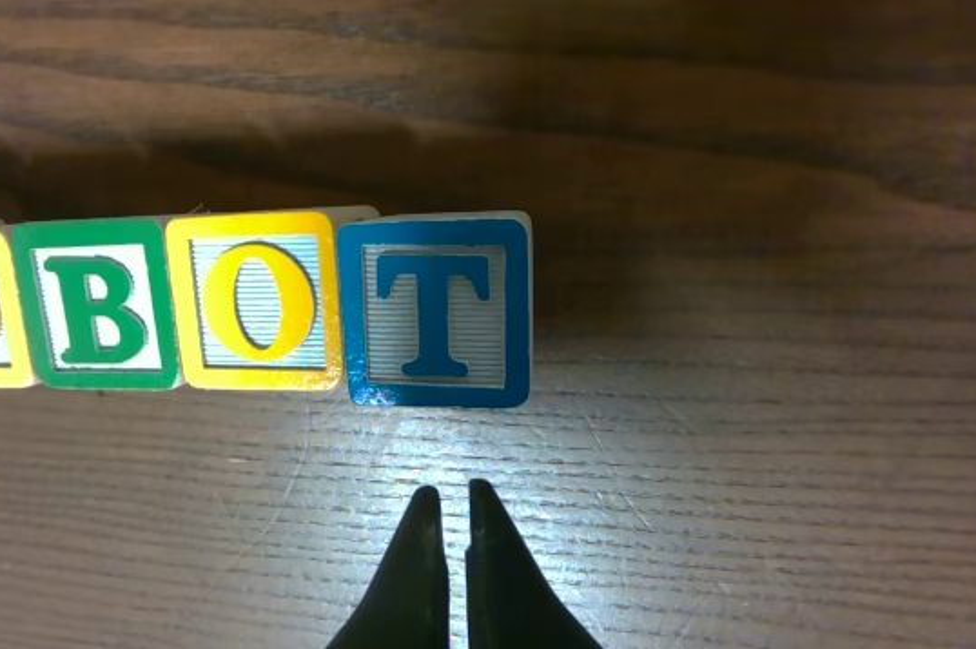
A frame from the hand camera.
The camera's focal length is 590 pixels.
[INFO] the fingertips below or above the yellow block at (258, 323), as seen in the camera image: below
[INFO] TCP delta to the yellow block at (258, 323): left 1 in, up 1 in, forward 1 in
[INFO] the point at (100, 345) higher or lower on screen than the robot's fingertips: higher
